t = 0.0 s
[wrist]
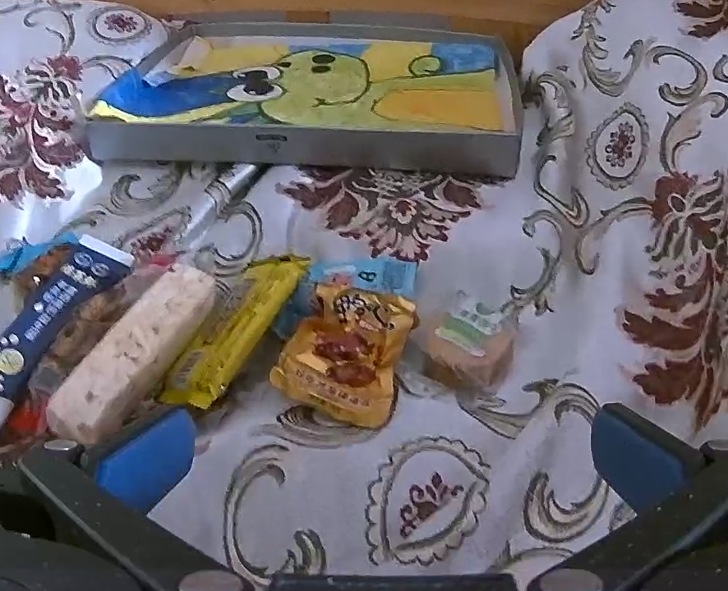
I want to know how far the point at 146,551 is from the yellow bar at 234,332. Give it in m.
0.268 m
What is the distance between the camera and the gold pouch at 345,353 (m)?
0.324 m
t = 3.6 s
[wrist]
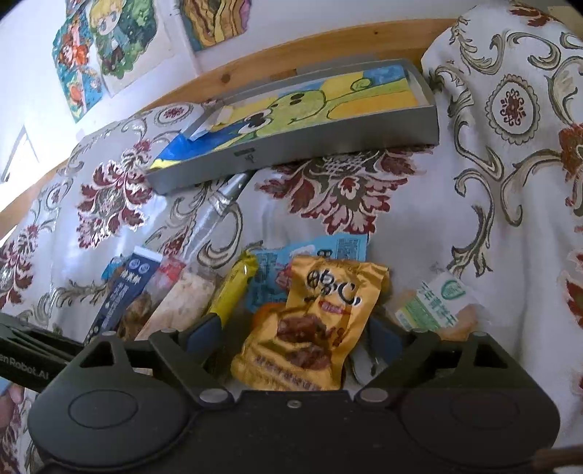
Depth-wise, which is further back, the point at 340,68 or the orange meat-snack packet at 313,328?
the point at 340,68
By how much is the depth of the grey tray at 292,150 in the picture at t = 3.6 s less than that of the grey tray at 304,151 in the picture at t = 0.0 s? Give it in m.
0.202 m
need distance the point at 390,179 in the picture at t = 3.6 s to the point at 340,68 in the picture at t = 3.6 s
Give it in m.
0.301 m
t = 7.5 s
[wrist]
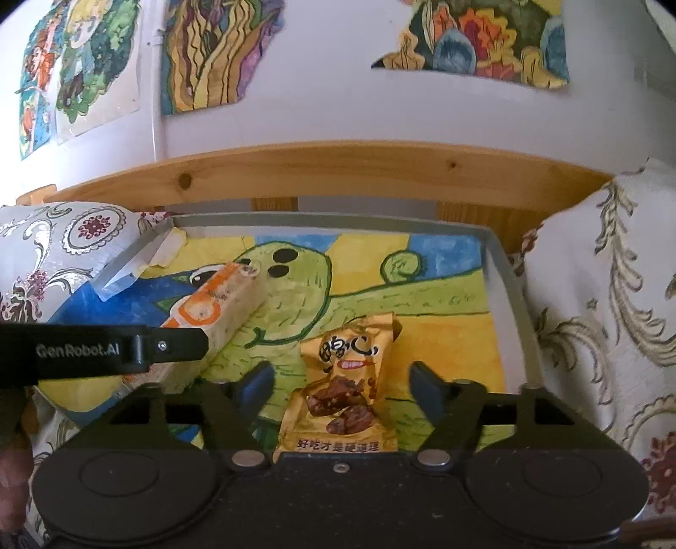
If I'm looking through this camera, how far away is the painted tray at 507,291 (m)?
0.199 m
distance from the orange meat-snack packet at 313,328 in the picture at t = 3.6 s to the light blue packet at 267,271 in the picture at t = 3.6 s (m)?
0.073 m
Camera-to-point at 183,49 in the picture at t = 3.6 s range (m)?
0.442 m
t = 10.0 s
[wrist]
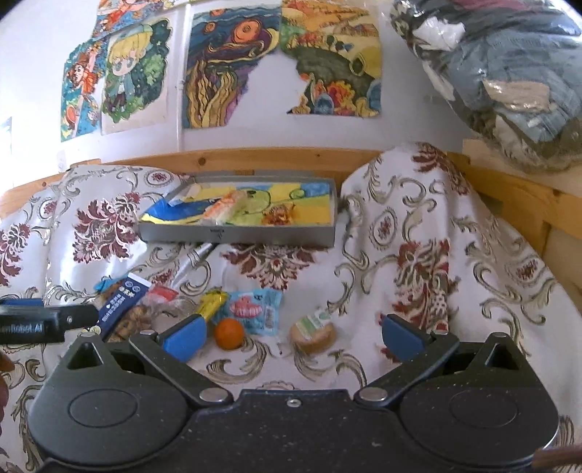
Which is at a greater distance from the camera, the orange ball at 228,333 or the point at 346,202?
the point at 346,202
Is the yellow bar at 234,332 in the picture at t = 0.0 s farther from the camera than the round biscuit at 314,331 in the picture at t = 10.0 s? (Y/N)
Y
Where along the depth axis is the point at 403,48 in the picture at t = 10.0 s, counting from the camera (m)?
0.528 m
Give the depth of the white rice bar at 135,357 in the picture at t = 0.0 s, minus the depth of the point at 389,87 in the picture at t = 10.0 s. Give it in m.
-0.277 m
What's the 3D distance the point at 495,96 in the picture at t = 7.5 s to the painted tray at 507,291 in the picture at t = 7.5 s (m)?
0.235 m
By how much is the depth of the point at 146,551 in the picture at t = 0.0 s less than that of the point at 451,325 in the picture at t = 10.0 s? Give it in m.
0.147 m
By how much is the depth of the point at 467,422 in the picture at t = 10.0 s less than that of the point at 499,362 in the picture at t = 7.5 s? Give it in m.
0.136 m
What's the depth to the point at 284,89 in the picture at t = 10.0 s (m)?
0.603 m
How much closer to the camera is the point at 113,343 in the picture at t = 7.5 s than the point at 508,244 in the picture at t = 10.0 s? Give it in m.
0.221 m
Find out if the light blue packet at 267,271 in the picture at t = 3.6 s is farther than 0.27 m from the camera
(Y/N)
N
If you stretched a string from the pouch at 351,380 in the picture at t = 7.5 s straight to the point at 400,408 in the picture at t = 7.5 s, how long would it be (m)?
0.031 m
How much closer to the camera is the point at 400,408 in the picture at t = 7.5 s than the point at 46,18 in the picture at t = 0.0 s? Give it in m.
0.348 m
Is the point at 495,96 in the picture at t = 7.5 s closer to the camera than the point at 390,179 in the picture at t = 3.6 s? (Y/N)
N
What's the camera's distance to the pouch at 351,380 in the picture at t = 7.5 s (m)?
0.164 m
